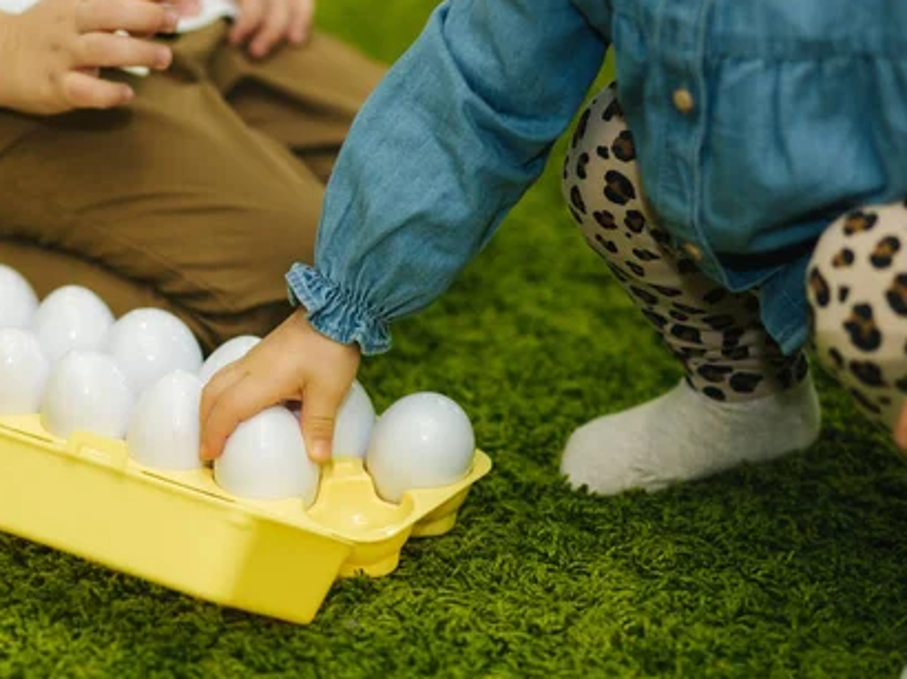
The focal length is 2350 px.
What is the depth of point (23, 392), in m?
0.963
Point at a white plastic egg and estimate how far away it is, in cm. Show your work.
Location: (419, 445)
Endpoints: (372, 481), (463, 412)
Apparent span = sqrt((463 - 372)^2 + (481 - 412)^2) = 114 px
Physical span ≈ 4.5 cm
Distance from the camera = focal length * physical span / apparent span = 2350 * 4.5 / 114 = 92.8 cm
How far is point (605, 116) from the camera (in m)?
0.926
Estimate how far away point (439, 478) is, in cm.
93.3
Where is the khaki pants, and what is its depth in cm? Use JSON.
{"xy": [82, 189], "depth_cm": 111.2}
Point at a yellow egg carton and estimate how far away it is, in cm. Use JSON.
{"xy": [74, 483], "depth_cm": 88.2}
